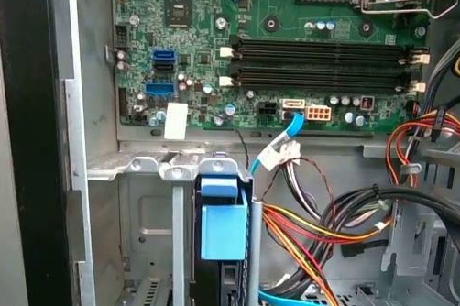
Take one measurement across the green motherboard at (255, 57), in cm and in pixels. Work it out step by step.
True size ≈ 22.8 cm
Opposite edges: (116, 57), (416, 57)
Size in the image = 416 - 116 = 300 px
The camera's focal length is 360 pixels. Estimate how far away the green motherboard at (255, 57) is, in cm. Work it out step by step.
Distance = focal length * true size / size in the image = 360 * 22.8 / 300 = 27.4 cm
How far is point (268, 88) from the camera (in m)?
0.29
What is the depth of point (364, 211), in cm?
30.8
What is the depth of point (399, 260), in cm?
28.3
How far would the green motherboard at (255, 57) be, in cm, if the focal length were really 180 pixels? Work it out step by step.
Distance = focal length * true size / size in the image = 180 * 22.8 / 300 = 13.7 cm
